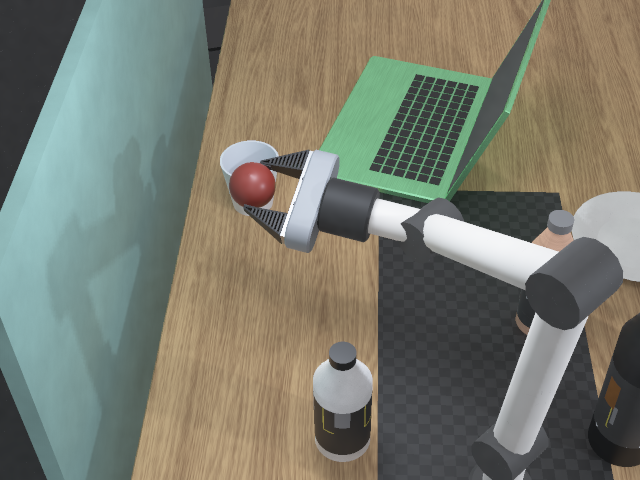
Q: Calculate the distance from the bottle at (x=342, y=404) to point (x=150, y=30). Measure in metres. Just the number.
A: 0.70
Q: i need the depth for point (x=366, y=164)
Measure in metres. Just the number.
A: 1.49
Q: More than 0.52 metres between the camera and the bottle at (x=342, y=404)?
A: Yes
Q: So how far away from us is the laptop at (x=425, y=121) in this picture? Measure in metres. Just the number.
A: 1.56
